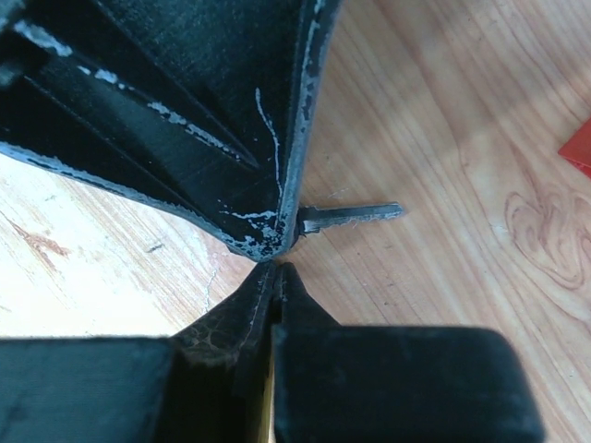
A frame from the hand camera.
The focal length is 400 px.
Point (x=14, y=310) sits 16.9 cm from the camera.
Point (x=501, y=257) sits 14.4 cm from the camera.
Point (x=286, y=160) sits 8.3 cm from the camera.
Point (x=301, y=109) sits 7.2 cm from the camera.
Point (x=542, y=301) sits 14.9 cm from the camera.
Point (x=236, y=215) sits 9.7 cm from the camera.
